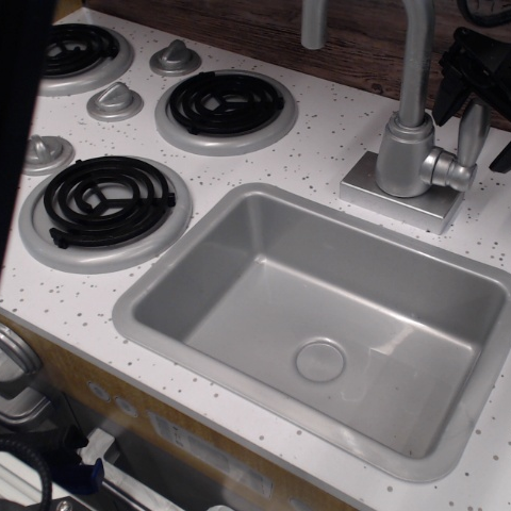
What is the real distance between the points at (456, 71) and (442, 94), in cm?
2.2
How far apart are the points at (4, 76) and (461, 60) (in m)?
0.35
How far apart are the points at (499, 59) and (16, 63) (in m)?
0.35
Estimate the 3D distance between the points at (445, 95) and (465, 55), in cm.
2.9
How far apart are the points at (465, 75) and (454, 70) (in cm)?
0.9
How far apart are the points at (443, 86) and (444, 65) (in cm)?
1.4
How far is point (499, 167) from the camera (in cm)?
45.5
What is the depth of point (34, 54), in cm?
13.2
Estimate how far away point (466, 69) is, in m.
0.42
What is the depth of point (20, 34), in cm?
12.8
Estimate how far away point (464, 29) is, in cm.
42.0
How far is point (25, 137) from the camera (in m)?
0.14
